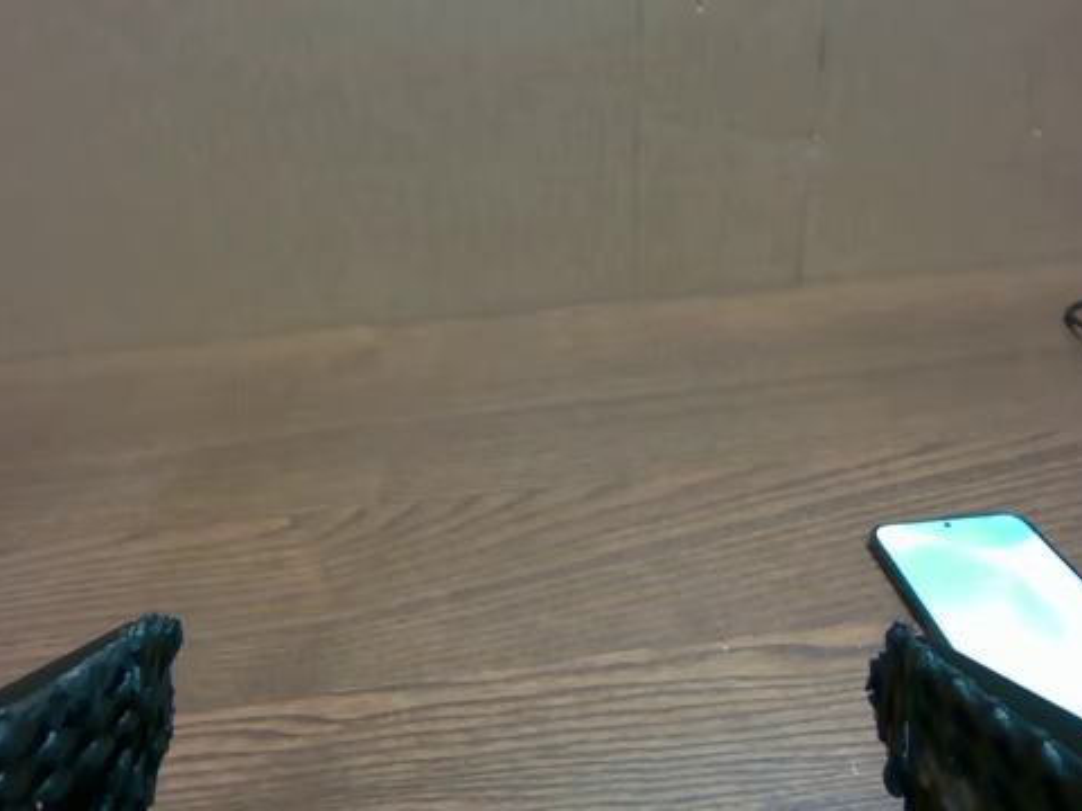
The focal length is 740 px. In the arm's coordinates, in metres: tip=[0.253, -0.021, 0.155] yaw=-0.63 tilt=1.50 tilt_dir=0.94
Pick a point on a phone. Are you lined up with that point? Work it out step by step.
Phone: pixel (999, 598)
Where the gripper would land if lowered vertically: below the image
Gap right in the image ≈ 0.190 m
Gap up in the image ≈ 0.160 m
Image right, in the arm's axes = (cos(yaw), sin(yaw)) = (cos(-0.63), sin(-0.63)) = (0.808, -0.589)
Image up, in the arm's axes = (-sin(yaw), cos(yaw)) = (0.589, 0.808)
Move = gap right · image right + gap up · image up = 0.190 · (0.808, -0.589) + 0.160 · (0.589, 0.808) = (0.248, 0.017) m
Goal = tip + move = (0.253, -0.021) + (0.248, 0.017) = (0.501, -0.004) m
Distance to move = √(0.248² + 0.017²) = 0.249 m
Lined up (within 0.02 m)? 0.249 ≥ 0.02, so no
